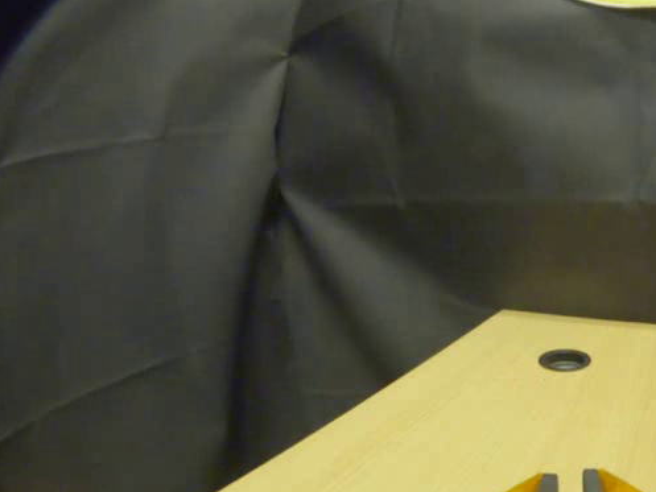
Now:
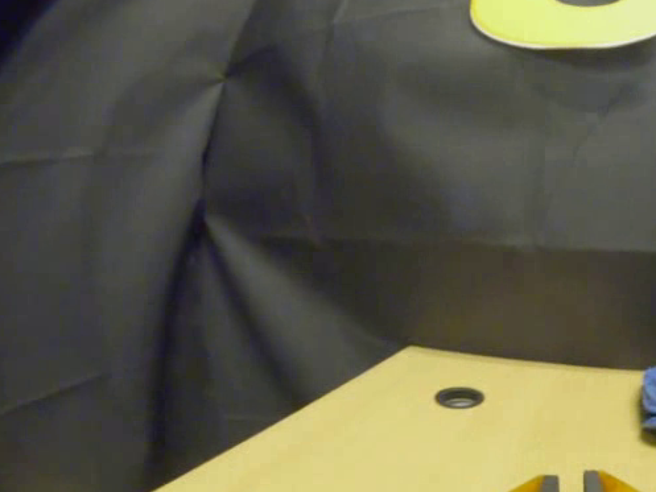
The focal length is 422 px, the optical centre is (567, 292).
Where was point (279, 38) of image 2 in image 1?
[345, 10]
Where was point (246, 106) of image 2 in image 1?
[314, 79]
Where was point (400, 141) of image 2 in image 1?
[490, 102]
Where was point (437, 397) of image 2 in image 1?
[541, 360]
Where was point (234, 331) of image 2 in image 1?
[317, 303]
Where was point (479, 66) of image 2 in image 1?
[565, 27]
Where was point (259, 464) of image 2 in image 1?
[357, 436]
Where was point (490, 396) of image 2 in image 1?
[596, 358]
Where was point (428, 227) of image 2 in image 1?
[525, 187]
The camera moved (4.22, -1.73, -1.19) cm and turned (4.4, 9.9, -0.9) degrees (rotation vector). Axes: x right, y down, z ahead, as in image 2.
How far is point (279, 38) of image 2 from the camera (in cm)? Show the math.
Match in image 1: (345, 10)
Lens distortion: too large to triangulate
Depth ≈ 46.9 cm
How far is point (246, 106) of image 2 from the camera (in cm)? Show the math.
Match in image 1: (314, 79)
Lens distortion: too large to triangulate
Depth ≈ 49.3 cm
